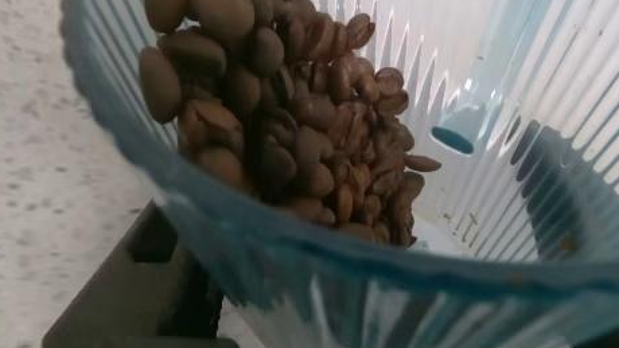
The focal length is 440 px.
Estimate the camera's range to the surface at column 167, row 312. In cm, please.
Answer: The camera is 7.2 centimeters from the surface at column 167, row 312.
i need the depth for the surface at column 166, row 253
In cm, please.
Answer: Maybe 8.4 centimeters.
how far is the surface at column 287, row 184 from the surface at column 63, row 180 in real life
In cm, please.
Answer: It's about 11.2 centimeters.
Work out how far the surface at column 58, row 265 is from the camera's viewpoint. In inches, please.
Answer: 6.4 inches, roughly.
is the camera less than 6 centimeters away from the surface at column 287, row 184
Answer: No
